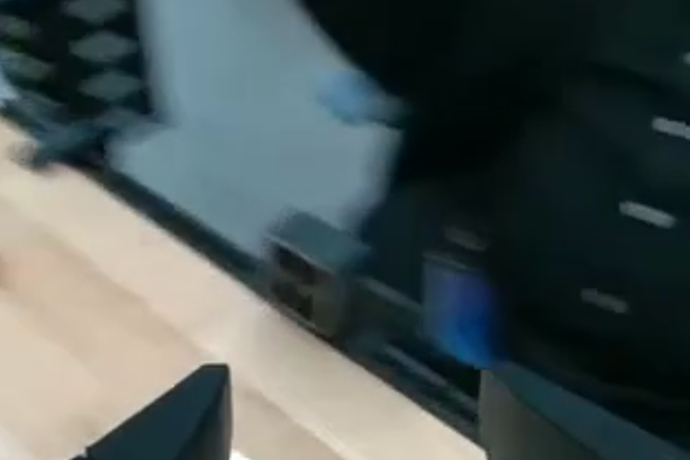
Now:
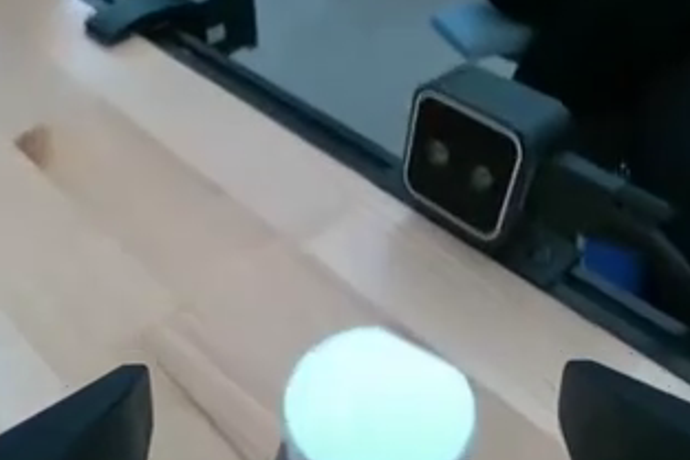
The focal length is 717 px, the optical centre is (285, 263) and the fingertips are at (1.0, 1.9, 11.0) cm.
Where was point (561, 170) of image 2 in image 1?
[362, 288]
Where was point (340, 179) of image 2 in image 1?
[223, 284]
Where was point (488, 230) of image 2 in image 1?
[322, 325]
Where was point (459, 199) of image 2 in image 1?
[302, 304]
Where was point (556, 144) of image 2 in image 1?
[357, 270]
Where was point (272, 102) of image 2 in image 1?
[174, 221]
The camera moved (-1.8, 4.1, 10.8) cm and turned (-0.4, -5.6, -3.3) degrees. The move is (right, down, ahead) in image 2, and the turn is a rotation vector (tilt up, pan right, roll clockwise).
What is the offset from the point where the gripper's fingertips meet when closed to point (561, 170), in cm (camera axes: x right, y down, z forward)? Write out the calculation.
In image 1: (362, 288)
Lens distortion: small
Without the rotation = (362, 288) rotated by (0.4, 5.6, 3.3) degrees = (432, 290)
Parallax in x = 432 - 561 = -129 px
Pixels from centre = 432 - 285 = 147 px
Depth = (focal length · move right - pixels from centre · move ahead) / parallax = (717 · (-1.8) - 147 · 10.8) / (-129) = (-1290.6 - 1587.6) / (-129) = -2878.2 / (-129) = 22.3 cm
Right of the camera = (x - centre x) · depth / focal length = (561 - 285) · 22.3 / 717 = 8.6 cm
Down from the camera = (y - centre y) · depth / focal length = (170 - 263) · 22.3 / 717 = -2.9 cm
From the fingertips = (right, down, depth) - fingertips = (8.6, -2.9, 22.3) - (1.0, 1.9, 11.0) = (7.6, -4.8, 11.3) cm
Between the fingers? no
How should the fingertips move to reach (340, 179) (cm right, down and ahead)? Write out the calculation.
In image 1: (223, 284)
Lens distortion: small
Without the rotation = (223, 284) rotated by (0.4, 5.6, 3.3) degrees = (292, 277)
Parallax in y = 277 - 179 = 98 px
Pixels from centre = 277 - 263 = 14 px
Depth = (focal length · move down - pixels from centre · move ahead) / parallax = (717 · 4.1 - 14 · 10.8) / 98 = (2939.7 - 151.2) / 98 = 2788.5 / 98 = 28.5 cm
Right of the camera = (x - centre x) · depth / focal length = (340 - 285) · 28.5 / 717 = 2.2 cm
Down from the camera = (y - centre y) · depth / focal length = (179 - 263) · 28.5 / 717 = -3.3 cm
From the fingertips = (right, down, depth) - fingertips = (2.2, -3.3, 28.5) - (1.0, 1.9, 11.0) = (1.2, -5.2, 17.5) cm
Between the fingers? no
